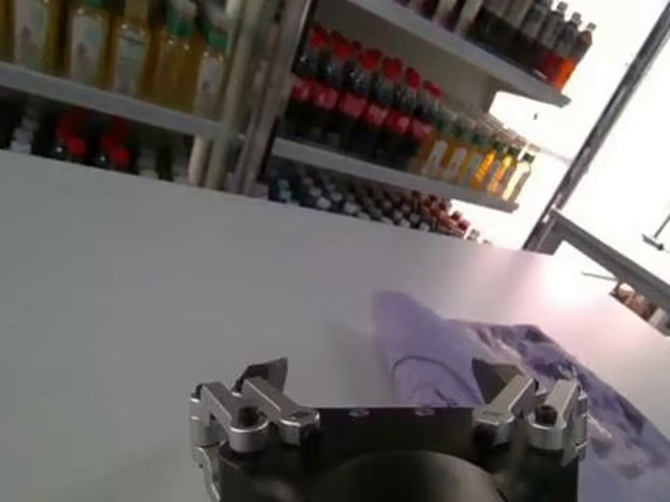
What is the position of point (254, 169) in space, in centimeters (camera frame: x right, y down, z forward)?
(-16.1, -16.3, 92.0)

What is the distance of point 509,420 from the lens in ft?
0.538

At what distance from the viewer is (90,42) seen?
0.804 m

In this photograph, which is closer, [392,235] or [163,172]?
[392,235]

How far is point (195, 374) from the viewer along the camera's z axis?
26.5cm

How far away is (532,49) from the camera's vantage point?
1.212 metres

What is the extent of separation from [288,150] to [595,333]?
28.43 inches

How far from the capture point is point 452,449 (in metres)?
0.157

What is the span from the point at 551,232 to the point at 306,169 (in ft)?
2.459

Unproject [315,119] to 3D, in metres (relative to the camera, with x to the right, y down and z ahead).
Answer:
(-0.043, -0.302, 1.043)

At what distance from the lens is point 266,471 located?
0.476 feet

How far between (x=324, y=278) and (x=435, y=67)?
4.171 feet

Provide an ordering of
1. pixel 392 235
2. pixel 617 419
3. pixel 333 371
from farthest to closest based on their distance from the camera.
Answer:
pixel 392 235
pixel 617 419
pixel 333 371

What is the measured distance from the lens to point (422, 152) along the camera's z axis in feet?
4.003

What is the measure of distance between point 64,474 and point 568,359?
41.2cm

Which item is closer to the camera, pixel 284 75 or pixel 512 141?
pixel 284 75

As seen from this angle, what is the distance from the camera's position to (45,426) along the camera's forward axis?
0.207 m

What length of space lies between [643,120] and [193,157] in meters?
2.525

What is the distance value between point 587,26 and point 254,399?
4.810ft

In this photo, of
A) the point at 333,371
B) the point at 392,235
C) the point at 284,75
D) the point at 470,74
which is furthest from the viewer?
the point at 470,74

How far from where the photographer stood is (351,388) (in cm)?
30.4

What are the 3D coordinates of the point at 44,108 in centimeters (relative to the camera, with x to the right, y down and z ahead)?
(-61.9, -30.3, 98.6)

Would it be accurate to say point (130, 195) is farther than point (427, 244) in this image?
No
